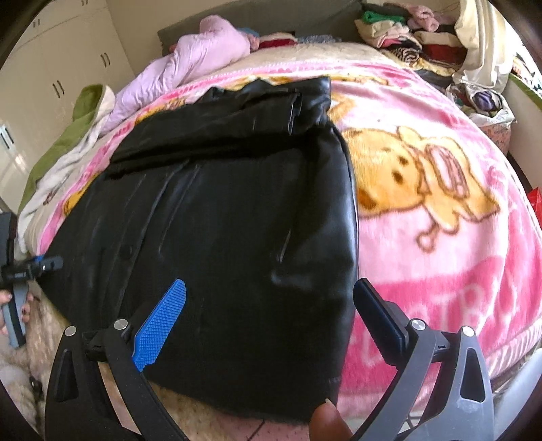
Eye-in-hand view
Prompt: Guess how far the spot at [349, 142] is from the lens. Reply in plain English.
Response: The distance between the lens and the spot at [349, 142] is 8.9 inches.

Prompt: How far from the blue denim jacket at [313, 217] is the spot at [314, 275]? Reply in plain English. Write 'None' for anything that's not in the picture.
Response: None

Prompt: So how far is the spot at [344, 107] from the jacket at [229, 217]? Reply in plain English. Write 'None' for anything that's not in the picture.
Response: The spot at [344, 107] and the jacket at [229, 217] sit about 11.0 inches from each other.

Prompt: Give me the range from the camera to the spot at [356, 273]. Reply in plain English.
Response: The camera is separated from the spot at [356, 273] by 5.0 inches.

